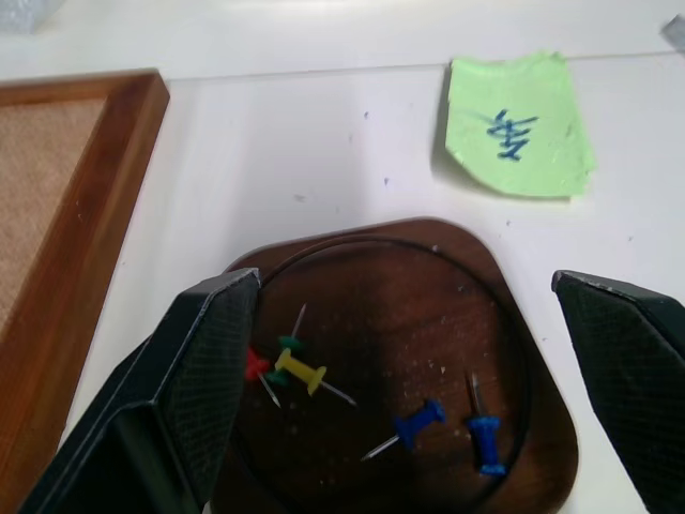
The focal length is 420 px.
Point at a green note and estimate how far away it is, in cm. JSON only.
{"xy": [517, 136], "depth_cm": 21.7}
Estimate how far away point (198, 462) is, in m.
0.066
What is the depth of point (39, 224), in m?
0.179
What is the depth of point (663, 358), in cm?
6.6
